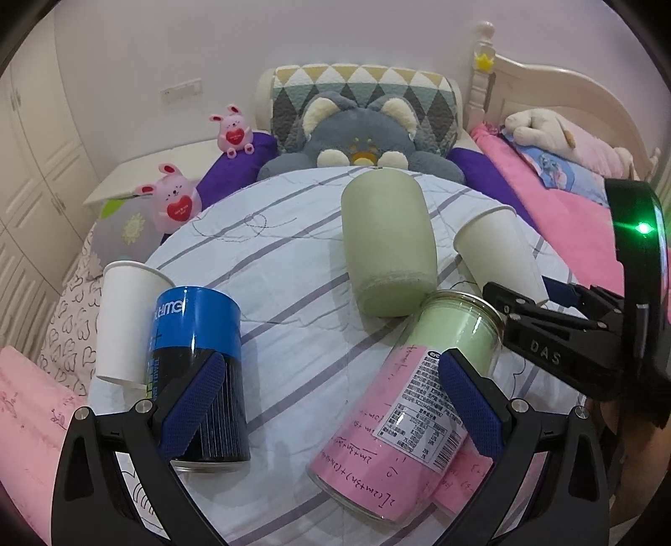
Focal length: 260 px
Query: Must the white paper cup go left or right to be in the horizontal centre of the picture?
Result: left
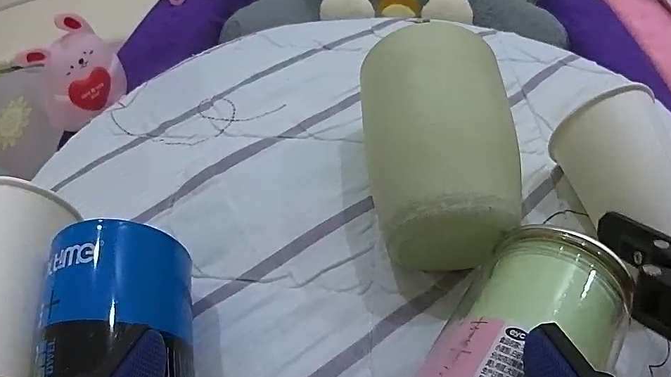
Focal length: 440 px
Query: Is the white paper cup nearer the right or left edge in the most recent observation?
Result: right
